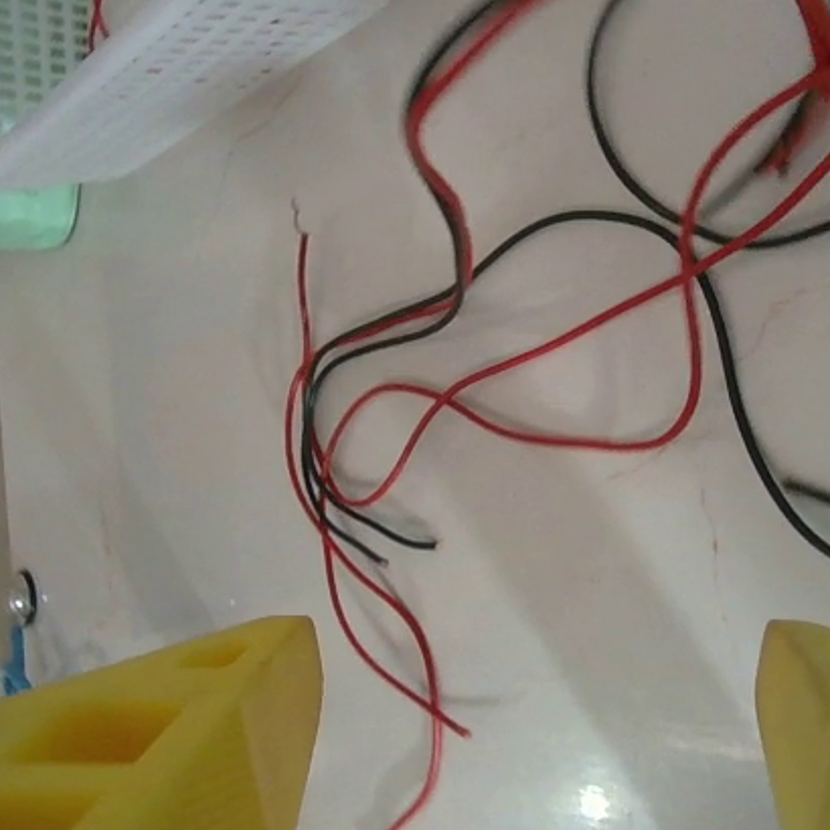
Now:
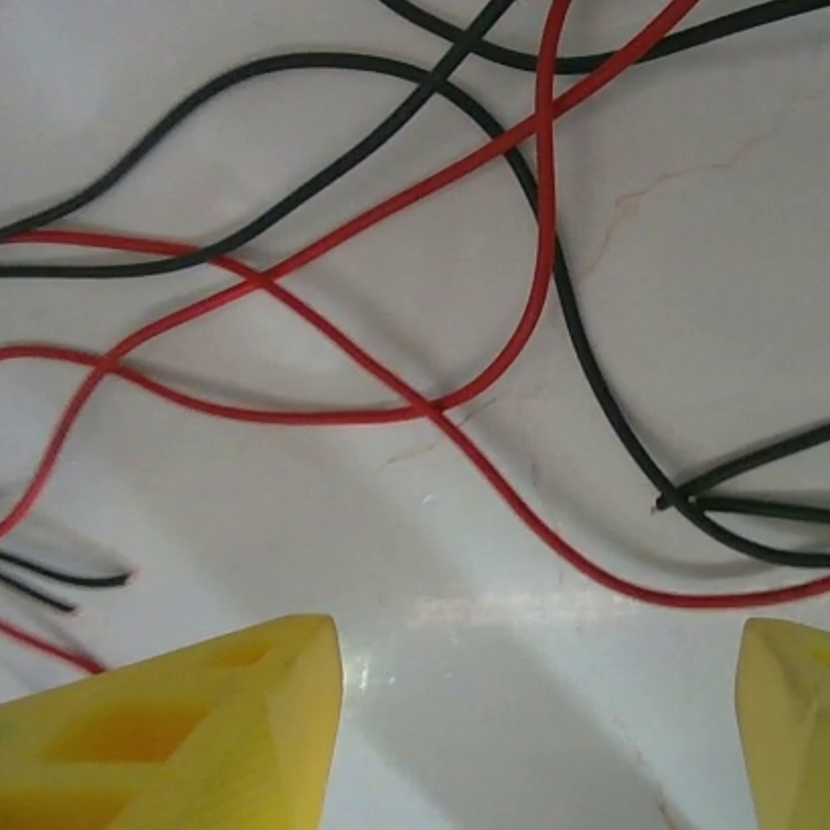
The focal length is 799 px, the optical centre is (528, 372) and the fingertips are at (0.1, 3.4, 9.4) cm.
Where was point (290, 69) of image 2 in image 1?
[574, 220]
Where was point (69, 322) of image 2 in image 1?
[427, 370]
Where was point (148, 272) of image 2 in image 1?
[475, 342]
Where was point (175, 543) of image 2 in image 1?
[469, 523]
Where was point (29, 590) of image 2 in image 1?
[367, 549]
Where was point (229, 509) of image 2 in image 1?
[505, 502]
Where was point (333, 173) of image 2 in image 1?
[587, 284]
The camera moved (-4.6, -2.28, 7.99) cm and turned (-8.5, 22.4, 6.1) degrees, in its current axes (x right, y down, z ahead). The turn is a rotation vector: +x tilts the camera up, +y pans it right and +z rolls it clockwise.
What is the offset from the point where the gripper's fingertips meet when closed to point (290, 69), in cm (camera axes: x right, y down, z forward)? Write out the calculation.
In image 1: (574, 220)
Lens distortion: small
Corrected for the turn = (574, 220) rotated by (8.5, -22.4, -6.1) degrees = (220, 91)
Shift in x = 220 - 290 = -70 px
Pixels from centre = 220 - 528 = -308 px
Depth = (focal length * move right - pixels from centre * move ahead) / shift = (799 * (-4.6) - (-308) * 7.99) / (-70) = (-3675.4 - (-2460.92)) / (-70) = -1214.48 / (-70) = 17.3 cm
Right of the camera = (x - centre x) * depth / focal length = (290 - 528) * 17.3 / 799 = -5.2 cm
Down from the camera = (y - centre y) * depth / focal length = (69 - 372) * 17.3 / 799 = -6.6 cm
Offset = (right, down, depth) - fingertips = (-5.2, -6.6, 17.3) - (0.1, 3.4, 9.4) = (-5.3, -10.0, 7.9) cm
If I closed now, would that point be between the fingertips? no
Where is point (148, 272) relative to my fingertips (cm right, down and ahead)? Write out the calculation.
In image 1: (475, 342)
Lens distortion: small
Corrected for the turn = (475, 342) rotated by (8.5, -22.4, -6.1) degrees = (120, 235)
Shift in y = 235 - 272 = -37 px
Pixels from centre = 235 - 372 = -137 px
Depth = (focal length * move down - pixels from centre * move ahead) / shift = (799 * (-2.28) - (-137) * 7.99) / (-37) = (-1821.72 - (-1094.63)) / (-37) = -727.09 / (-37) = 19.7 cm
Right of the camera = (x - centre x) * depth / focal length = (148 - 528) * 19.7 / 799 = -9.4 cm
Down from the camera = (y - centre y) * depth / focal length = (272 - 372) * 19.7 / 799 = -2.5 cm
Offset = (right, down, depth) - fingertips = (-9.4, -2.5, 19.7) - (0.1, 3.4, 9.4) = (-9.5, -5.9, 10.3) cm
If I closed now, would that point be between the fingertips? no
